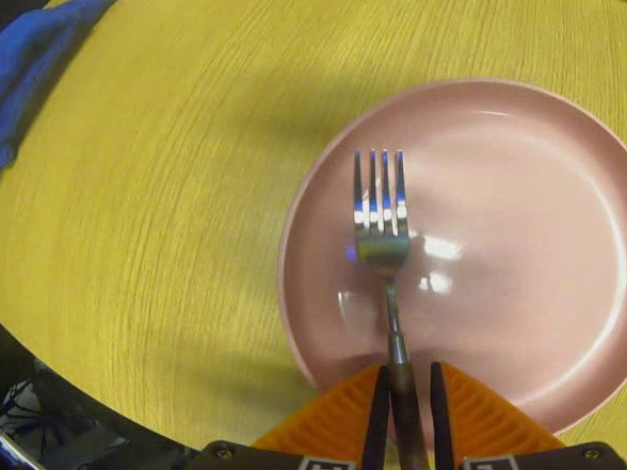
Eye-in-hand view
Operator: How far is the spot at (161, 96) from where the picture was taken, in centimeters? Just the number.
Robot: 19.9
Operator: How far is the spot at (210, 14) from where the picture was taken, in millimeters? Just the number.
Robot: 203
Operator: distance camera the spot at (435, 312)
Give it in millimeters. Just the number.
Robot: 163
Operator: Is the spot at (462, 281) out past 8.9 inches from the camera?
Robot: no
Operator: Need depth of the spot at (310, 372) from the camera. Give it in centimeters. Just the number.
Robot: 14.7
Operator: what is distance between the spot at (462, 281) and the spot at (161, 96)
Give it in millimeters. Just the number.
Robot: 224
